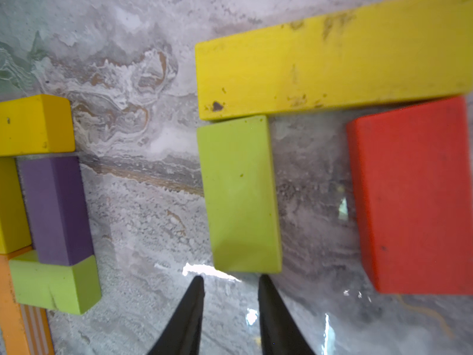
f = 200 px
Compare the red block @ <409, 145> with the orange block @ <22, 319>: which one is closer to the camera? red block
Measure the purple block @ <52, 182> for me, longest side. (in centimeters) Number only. 5.9
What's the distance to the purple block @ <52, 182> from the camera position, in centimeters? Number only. 11.2
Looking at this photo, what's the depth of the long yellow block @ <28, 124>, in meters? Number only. 0.111
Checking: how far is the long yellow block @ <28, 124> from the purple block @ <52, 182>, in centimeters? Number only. 3.3
